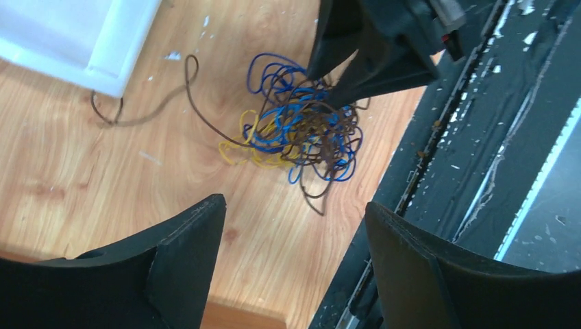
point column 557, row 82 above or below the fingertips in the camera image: above
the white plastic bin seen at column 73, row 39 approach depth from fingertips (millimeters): 156
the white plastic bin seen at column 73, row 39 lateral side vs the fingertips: left
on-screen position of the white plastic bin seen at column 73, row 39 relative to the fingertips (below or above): above
